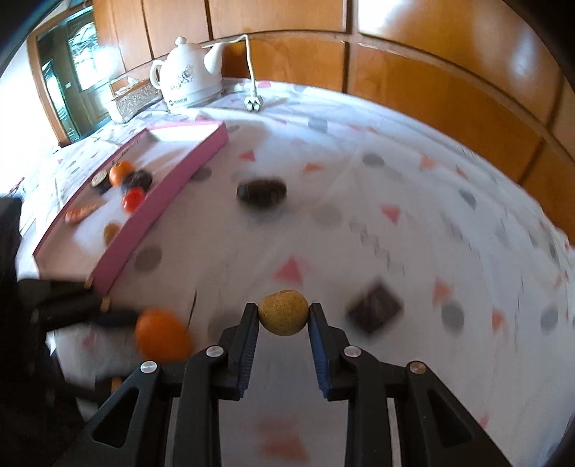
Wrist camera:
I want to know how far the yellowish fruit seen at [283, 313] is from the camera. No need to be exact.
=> 106 mm
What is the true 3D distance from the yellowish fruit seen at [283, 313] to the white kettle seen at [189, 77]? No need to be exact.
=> 508 mm
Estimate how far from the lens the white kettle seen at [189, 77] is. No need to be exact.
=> 337 mm
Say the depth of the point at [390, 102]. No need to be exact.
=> 299 mm
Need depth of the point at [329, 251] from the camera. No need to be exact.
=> 185 mm
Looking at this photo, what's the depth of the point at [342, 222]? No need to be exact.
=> 202 mm
